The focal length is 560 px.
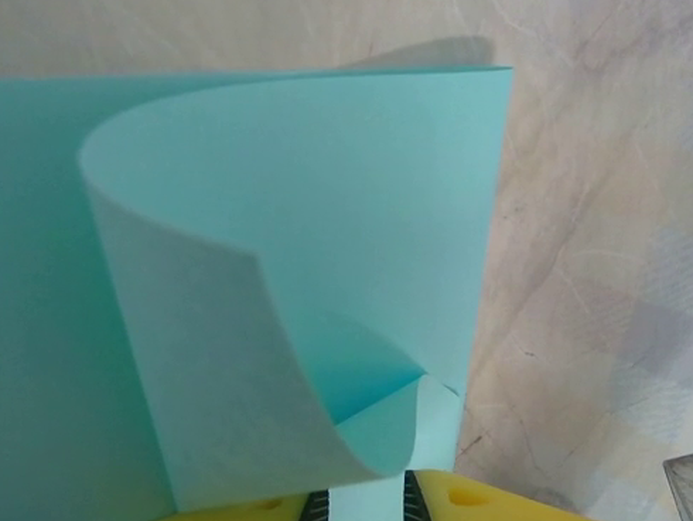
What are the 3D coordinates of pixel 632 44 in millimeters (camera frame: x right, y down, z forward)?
(60, -45, 117)

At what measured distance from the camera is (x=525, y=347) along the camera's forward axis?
128 millimetres

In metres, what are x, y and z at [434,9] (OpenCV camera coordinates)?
(0.012, -0.034, 0.077)

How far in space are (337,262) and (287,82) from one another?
0.024 metres

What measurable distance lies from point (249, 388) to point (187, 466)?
12 millimetres

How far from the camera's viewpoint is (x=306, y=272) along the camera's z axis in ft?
0.240

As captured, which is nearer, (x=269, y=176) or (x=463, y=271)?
(x=269, y=176)

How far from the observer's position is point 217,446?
71 mm

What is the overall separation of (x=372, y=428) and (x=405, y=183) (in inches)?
1.64

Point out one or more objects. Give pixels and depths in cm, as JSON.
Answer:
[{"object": "paper", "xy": [323, 186], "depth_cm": 7.1}]

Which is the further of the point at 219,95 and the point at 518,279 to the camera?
the point at 518,279

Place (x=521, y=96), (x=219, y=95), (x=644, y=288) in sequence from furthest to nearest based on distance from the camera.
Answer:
(x=644, y=288)
(x=521, y=96)
(x=219, y=95)

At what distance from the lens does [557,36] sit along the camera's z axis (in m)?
0.098

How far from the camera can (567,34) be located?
0.100 metres

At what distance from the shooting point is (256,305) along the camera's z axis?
0.069 meters

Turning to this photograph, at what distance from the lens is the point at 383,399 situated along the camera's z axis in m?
0.093

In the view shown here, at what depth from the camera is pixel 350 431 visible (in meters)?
0.089

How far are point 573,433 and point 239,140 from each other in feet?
0.499
